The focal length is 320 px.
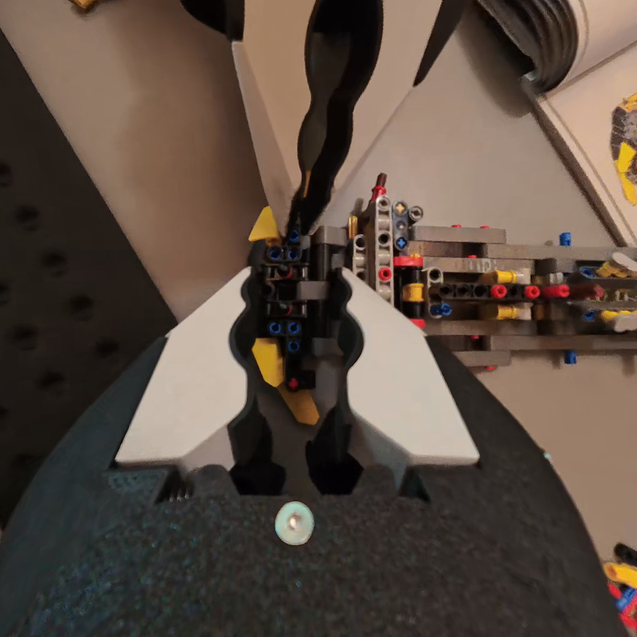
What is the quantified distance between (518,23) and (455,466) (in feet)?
0.76

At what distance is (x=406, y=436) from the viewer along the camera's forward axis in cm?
6.9

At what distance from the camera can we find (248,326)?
0.10m

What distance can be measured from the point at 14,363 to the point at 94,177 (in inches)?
3.58

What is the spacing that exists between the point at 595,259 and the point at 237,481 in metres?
0.21

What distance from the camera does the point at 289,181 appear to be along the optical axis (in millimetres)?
112

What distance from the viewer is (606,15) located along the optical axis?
157 mm

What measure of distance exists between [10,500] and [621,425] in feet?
0.98

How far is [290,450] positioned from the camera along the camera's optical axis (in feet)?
0.53

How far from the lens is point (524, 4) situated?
16.3cm

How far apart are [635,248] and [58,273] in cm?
27.9

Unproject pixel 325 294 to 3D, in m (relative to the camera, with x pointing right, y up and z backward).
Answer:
(0.002, 0.011, -0.136)

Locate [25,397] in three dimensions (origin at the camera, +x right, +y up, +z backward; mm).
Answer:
(-117, -31, -121)

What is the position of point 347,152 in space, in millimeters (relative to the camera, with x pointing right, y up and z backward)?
(10, 61, -114)

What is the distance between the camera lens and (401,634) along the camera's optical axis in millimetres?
42

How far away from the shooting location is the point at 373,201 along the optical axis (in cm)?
14.5

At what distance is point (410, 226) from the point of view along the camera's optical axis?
157 mm

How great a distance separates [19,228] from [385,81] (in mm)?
152
